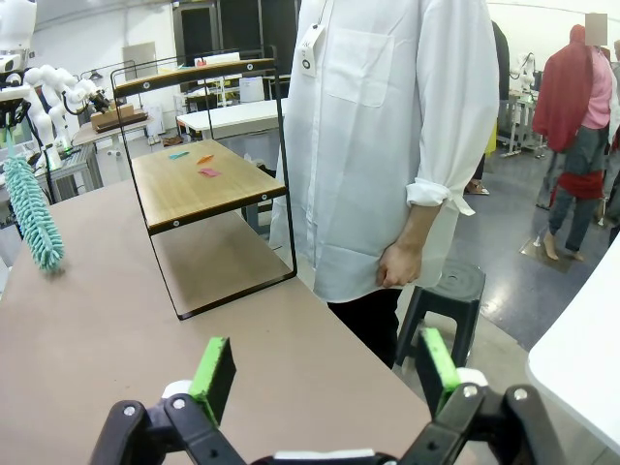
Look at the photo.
### Which has more distance from the camera: the spot at x=348, y=379 or the spot at x=603, y=227?
The spot at x=603, y=227.

### How far from the camera would you say the spot at x=325, y=263 is?
0.76 m.

### How far does the spot at x=56, y=29 lie from the point of view of this shot?
3.86 m.

### Which is closer: the spot at x=427, y=217, the spot at x=581, y=215?
The spot at x=427, y=217.

